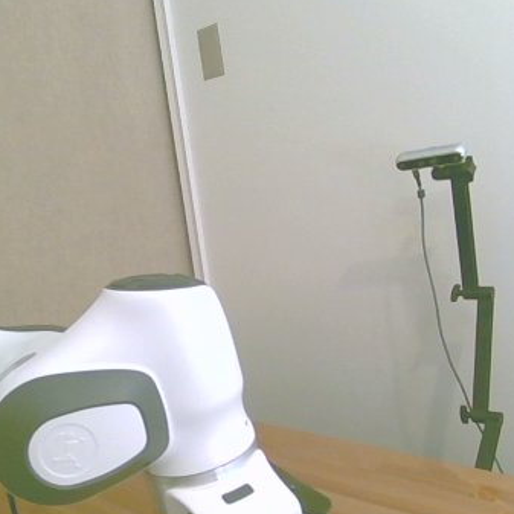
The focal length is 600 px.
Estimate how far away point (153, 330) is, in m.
0.381
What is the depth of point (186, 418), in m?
0.396
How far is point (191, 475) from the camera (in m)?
0.407
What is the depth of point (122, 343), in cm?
37.9
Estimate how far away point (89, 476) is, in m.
0.363
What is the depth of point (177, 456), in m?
0.405
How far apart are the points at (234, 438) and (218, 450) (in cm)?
1.4
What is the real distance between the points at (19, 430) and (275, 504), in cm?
16.8
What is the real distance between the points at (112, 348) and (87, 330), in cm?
2.2
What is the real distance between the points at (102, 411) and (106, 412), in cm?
0.2
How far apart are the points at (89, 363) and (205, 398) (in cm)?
7.8
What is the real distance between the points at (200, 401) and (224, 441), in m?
0.036
